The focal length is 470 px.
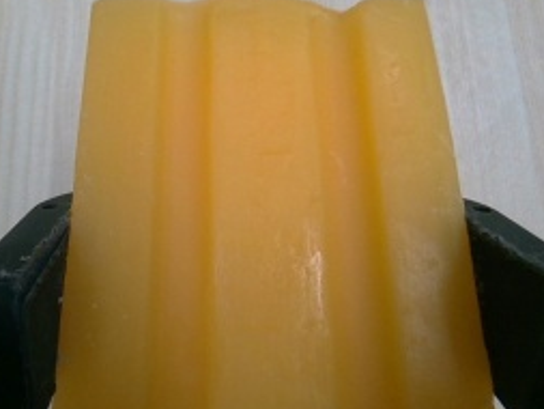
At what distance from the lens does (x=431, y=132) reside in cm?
8.4

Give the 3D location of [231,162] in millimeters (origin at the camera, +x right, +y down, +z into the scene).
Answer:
(-7, -7, 78)

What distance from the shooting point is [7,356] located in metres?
0.063

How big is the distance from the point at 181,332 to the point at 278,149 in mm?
34

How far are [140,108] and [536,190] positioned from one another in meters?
0.163

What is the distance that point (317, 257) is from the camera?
7.7 cm

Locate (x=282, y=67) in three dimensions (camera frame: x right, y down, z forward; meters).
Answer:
(0.002, -0.024, 0.084)

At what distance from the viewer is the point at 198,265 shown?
0.244 ft

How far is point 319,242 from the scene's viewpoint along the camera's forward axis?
3.06 inches

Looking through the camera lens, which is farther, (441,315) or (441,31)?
(441,31)

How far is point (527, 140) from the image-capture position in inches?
7.53

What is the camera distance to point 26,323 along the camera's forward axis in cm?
6.3

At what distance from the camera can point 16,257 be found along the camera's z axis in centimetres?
6.6

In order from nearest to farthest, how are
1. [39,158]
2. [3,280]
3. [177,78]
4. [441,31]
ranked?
[3,280] < [177,78] < [39,158] < [441,31]

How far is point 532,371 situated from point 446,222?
2.5 centimetres

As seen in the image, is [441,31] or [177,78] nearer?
[177,78]

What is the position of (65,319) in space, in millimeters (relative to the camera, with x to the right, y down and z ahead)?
(-33, 18, 71)

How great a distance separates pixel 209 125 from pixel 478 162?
14.0cm

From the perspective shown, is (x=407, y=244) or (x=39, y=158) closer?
(x=407, y=244)

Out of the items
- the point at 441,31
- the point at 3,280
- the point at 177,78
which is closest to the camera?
the point at 3,280

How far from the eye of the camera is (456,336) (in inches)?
3.07
